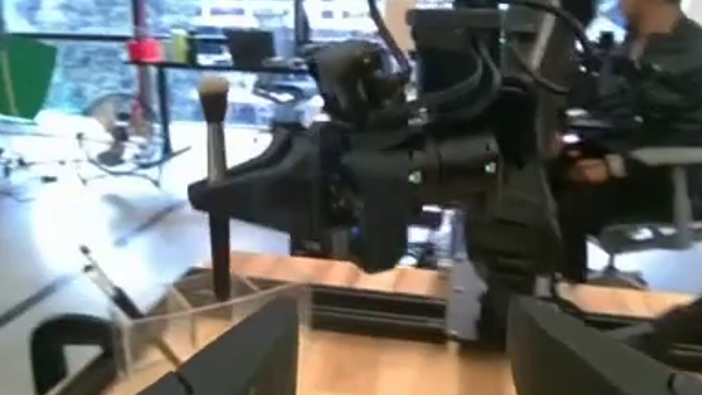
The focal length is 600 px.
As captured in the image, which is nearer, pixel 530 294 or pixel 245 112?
pixel 530 294

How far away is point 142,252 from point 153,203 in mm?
825

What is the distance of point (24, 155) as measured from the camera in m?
4.038

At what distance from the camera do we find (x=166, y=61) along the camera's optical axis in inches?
165.67

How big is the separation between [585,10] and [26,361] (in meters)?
2.137

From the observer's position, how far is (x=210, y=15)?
4360mm

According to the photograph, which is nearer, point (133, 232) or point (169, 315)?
point (169, 315)

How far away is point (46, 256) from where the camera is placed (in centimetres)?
291.6

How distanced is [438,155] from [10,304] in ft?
8.396

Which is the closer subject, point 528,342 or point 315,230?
point 528,342

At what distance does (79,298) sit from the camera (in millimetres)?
2503

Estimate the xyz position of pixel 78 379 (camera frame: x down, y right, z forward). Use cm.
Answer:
(16.3, -24.4, 52.4)

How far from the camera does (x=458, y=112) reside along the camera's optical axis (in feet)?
1.276

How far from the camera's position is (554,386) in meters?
0.086

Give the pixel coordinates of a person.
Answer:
[673, 61]

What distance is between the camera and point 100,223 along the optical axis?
3.364 metres

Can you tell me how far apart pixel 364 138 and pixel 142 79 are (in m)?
4.303

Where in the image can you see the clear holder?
(188, 318)

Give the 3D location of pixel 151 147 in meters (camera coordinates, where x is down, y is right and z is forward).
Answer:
(-0.343, -1.392, 4.179)
